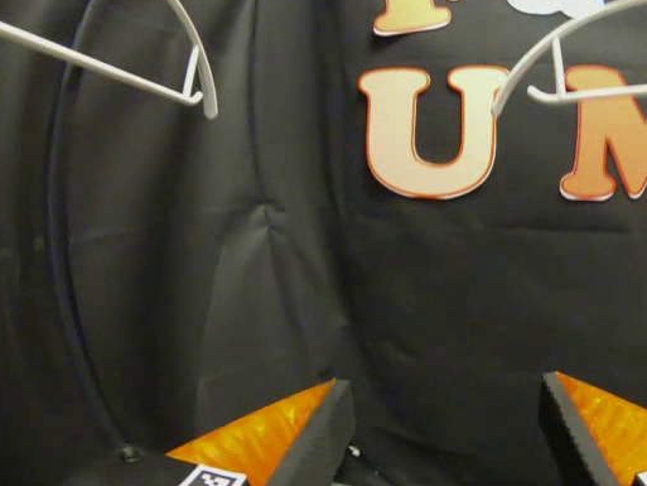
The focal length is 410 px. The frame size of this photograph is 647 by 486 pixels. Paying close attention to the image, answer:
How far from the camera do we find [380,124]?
2.413 feet

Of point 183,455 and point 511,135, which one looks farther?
point 511,135

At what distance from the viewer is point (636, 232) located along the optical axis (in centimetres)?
58.4

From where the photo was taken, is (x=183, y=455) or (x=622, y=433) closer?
(x=622, y=433)

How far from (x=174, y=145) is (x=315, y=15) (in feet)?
1.535

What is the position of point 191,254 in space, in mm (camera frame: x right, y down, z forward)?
(-248, 28, 723)

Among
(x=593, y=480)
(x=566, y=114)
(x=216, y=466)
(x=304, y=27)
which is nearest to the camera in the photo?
(x=593, y=480)

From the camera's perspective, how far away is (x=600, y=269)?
638 mm

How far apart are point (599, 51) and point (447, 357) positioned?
80.4 cm

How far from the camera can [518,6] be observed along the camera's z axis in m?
0.588

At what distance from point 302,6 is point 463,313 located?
0.864 meters

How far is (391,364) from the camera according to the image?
0.916m

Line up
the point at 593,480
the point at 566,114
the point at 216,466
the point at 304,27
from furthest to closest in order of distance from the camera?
1. the point at 304,27
2. the point at 566,114
3. the point at 216,466
4. the point at 593,480

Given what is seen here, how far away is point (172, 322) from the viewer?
0.683 meters

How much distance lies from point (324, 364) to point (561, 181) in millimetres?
695

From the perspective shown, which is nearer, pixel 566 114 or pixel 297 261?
pixel 566 114

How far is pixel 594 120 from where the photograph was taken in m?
0.560

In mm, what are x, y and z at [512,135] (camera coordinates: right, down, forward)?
(332, -218, 637)

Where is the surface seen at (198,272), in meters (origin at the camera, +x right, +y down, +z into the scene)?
(-0.239, 0.065, 0.739)

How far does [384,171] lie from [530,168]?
0.917 ft

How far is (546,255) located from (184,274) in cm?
67.7

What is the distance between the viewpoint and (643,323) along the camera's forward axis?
0.626 m

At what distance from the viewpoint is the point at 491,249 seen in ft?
2.380
